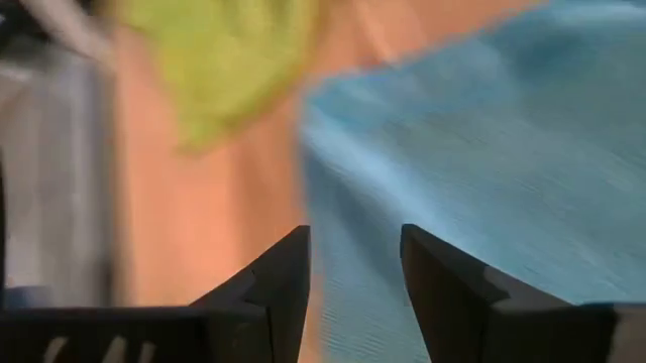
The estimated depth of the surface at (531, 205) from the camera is 5.8 in.
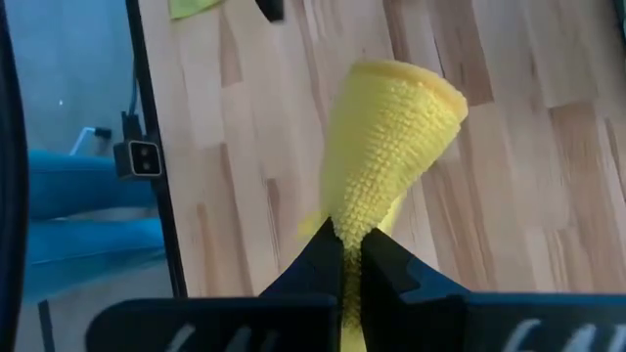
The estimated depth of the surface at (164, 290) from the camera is 54.2 in.
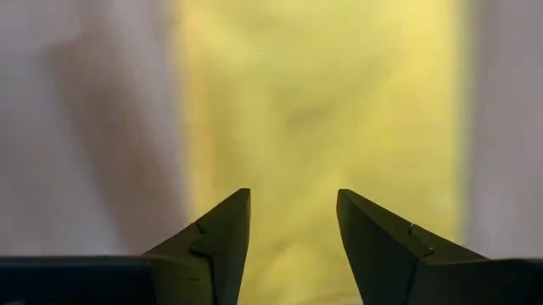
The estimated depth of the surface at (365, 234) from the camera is 3.2 in.
